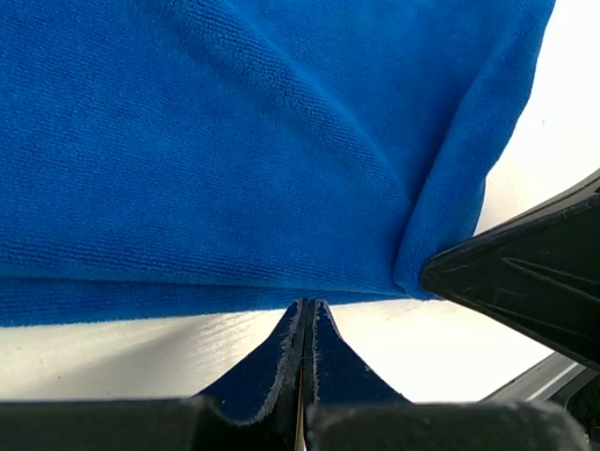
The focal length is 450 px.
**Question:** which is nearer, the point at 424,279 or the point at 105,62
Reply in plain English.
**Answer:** Looking at the point at 424,279 and the point at 105,62, the camera sits closer to the point at 105,62.

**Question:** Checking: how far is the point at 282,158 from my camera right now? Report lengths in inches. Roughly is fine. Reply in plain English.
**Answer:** From the viewpoint of this photo, the point at 282,158 is 7 in away.

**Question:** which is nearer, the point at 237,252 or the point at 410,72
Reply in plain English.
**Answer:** Of the point at 237,252 and the point at 410,72, the lower depth value goes to the point at 237,252.

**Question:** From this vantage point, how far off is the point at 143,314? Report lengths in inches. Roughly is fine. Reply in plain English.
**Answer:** The distance from the camera to the point at 143,314 is 6 in.

